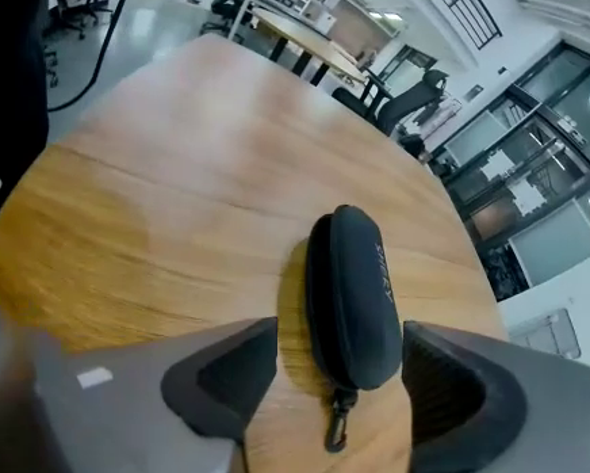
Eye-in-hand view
**Question:** How far is the case near (352, 288) from me, looking through this camera, in centimeters? Return JSON.
**Answer:** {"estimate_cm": 13.6}

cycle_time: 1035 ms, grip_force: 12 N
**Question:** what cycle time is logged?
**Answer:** The logged cycle time is 1035 ms.

**Question:** The spot at pixel (501, 274) — depth, in centimeters? Return JSON.
**Answer:** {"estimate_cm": 178.7}

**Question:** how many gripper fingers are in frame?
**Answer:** two fingers

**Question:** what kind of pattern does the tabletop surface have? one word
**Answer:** Woodgrain

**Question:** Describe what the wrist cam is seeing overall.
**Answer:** A dark zip-up style case lies on a wooden table between two grey and black gripper fingers. Behind it is an office-like room with a black chair, another table and glass-fronted cabinets or doors on the right. The view is tilted and wide-angle.

**Question:** Does the spot at pixel (487, 56) appear closer to the camera than the spot at pixel (368, 161) in this picture? Return JSON.
**Answer:** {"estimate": false}

**Question:** what's the real distance the spot at pixel (368, 161) to the case near (352, 288)
Report lengths in centimeters. Return JSON.
**Answer:** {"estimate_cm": 32.8}

